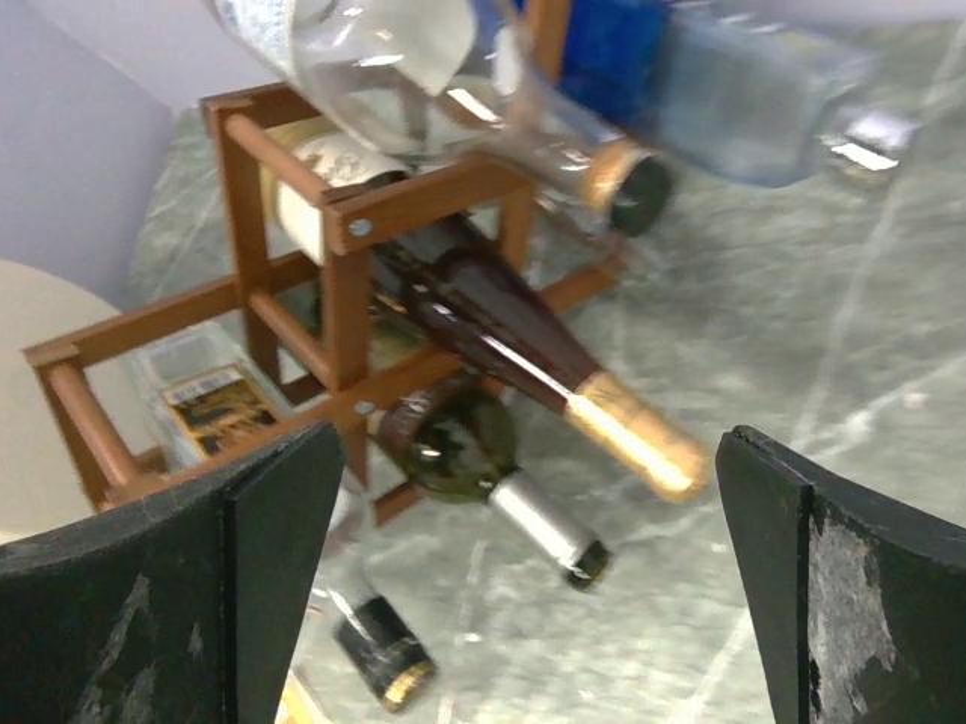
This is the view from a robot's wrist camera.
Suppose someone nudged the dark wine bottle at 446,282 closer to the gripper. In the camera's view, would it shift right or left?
Right.
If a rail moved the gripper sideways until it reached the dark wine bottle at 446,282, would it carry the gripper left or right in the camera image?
Left.
